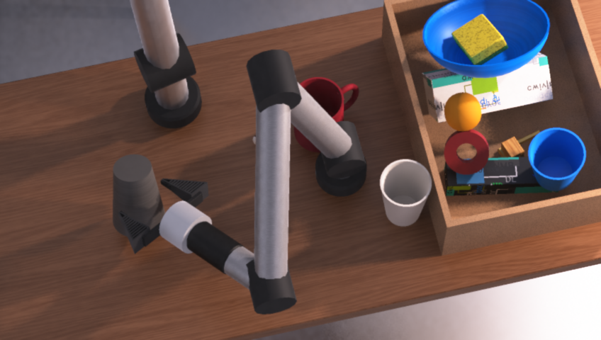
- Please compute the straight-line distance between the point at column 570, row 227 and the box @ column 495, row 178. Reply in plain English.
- Measured in 3D, the distance from the point at column 570, row 227 to the box @ column 495, row 178 is 0.14 m.
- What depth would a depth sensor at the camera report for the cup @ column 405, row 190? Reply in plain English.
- From where the picture was taken, the cup @ column 405, row 190 is about 2.32 m away.
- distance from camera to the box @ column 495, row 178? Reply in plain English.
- The box @ column 495, row 178 is at a depth of 2.30 m.
